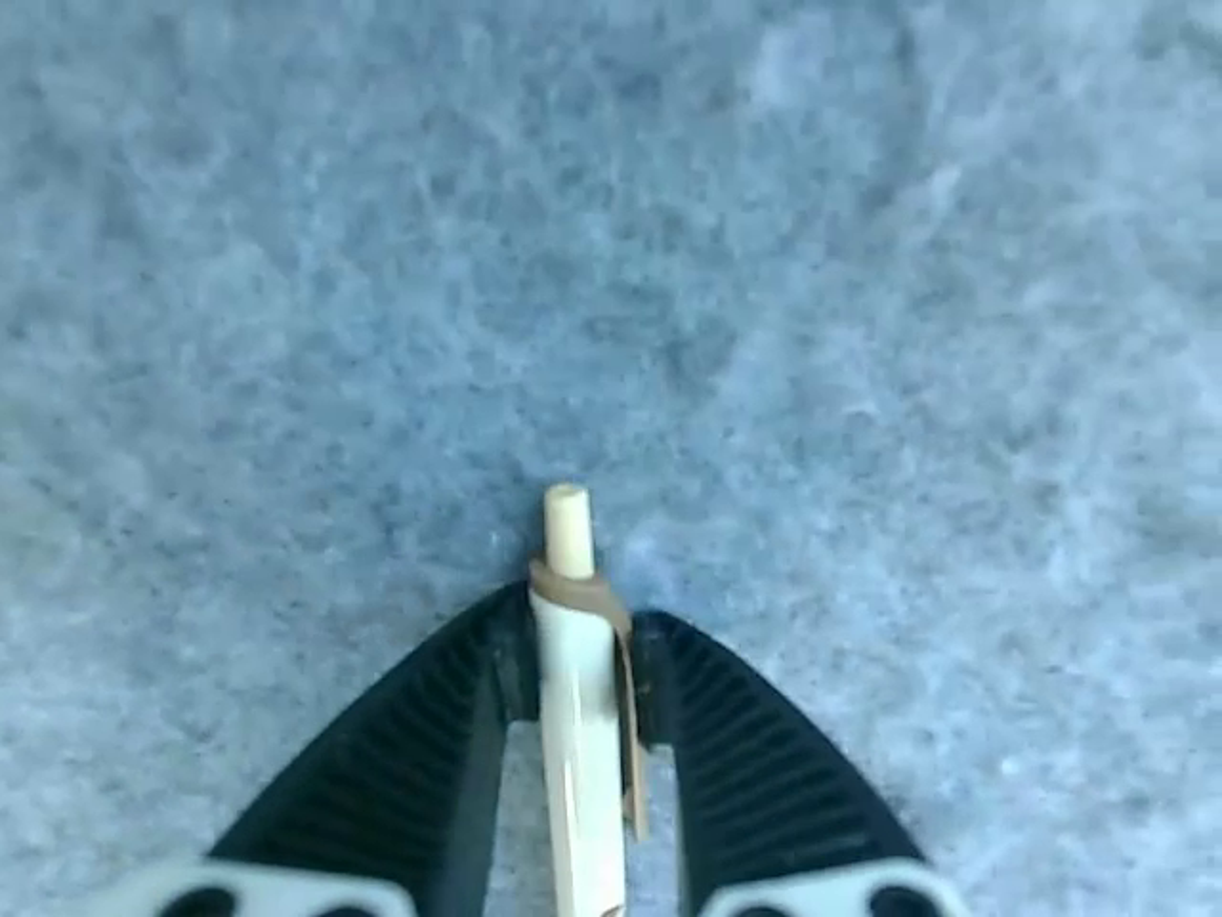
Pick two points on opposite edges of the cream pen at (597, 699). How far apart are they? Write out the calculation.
Physical size ≈ 1.2 cm
Endpoints: (542, 704), (633, 696)
Size in the image = √((633 − 542)² + (704 − 696)²) = 91 px
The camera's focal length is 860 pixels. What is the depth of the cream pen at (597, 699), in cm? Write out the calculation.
Depth = focal length × physical size ÷ size in the image = 860 × 1.2 ÷ 91 = 11.3 cm
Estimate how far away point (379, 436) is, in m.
0.106
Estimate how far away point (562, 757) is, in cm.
11.4
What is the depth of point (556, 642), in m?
0.108
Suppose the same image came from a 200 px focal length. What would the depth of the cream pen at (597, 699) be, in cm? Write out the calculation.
Depth = focal length × physical size ÷ size in the image = 200 × 1.2 ÷ 91 = 2.6 cm
